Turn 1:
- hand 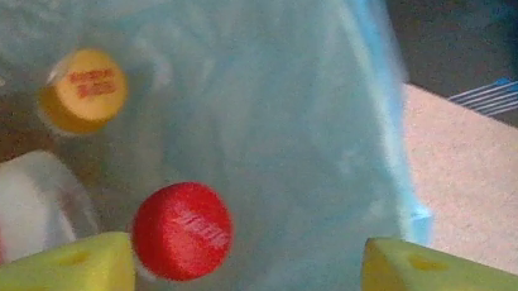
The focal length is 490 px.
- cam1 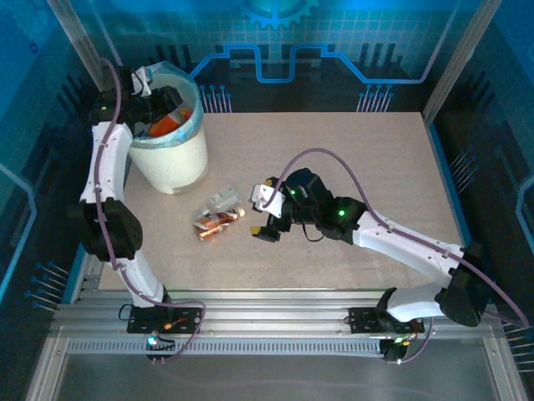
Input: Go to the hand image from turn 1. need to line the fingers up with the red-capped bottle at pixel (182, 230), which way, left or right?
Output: Left
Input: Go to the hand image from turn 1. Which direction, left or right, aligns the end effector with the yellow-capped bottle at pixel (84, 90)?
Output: Left
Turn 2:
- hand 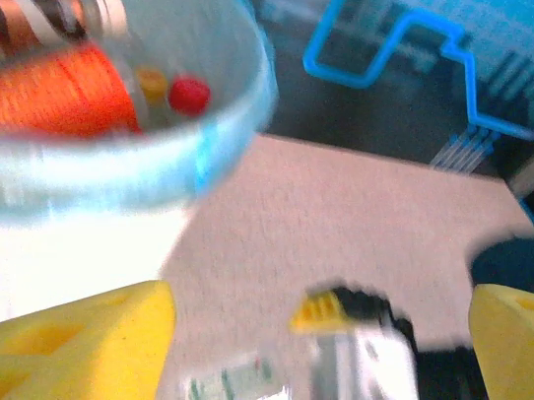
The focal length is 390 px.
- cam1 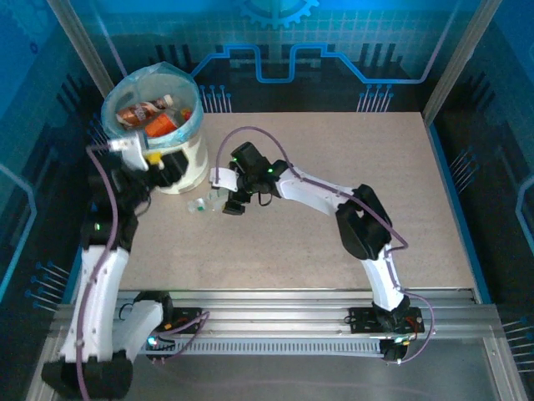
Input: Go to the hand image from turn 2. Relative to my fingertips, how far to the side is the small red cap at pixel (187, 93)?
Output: Left 100 mm
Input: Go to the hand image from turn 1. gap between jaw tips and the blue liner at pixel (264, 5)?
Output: 81 mm
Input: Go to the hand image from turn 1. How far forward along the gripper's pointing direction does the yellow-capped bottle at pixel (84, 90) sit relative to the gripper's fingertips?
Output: 94 mm
